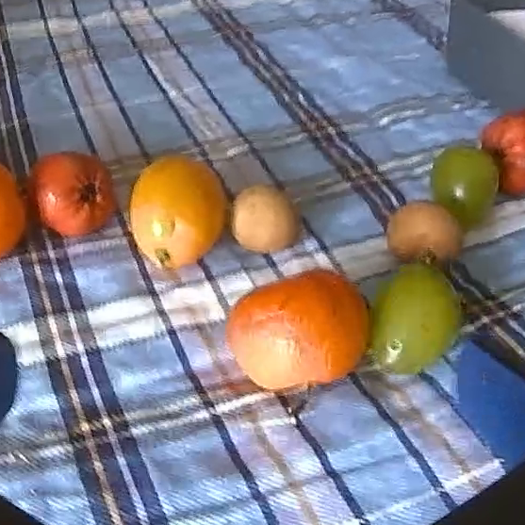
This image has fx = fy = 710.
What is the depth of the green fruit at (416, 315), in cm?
20.5
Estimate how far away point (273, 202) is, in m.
0.24
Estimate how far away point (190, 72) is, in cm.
34.2
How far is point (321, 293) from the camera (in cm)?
18.9
